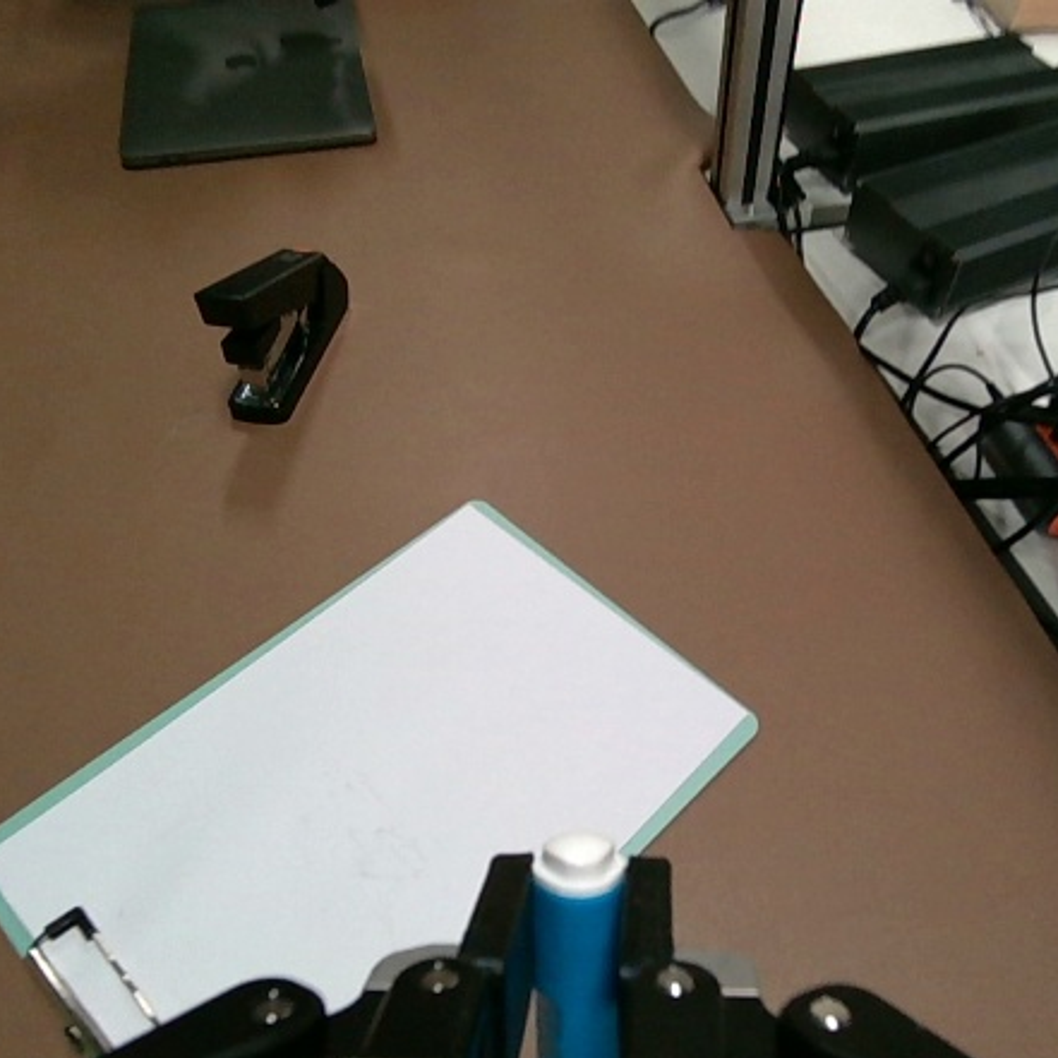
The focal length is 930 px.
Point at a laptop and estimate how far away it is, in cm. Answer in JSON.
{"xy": [233, 77], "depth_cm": 85.7}
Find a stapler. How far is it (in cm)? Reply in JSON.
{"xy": [281, 305], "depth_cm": 57.5}
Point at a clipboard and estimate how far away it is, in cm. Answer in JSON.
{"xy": [301, 826], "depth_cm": 43.0}
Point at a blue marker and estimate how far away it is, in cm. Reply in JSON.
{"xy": [579, 869], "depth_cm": 14.7}
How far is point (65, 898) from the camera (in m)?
0.404
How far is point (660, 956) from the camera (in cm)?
12.6
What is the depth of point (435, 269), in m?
0.702
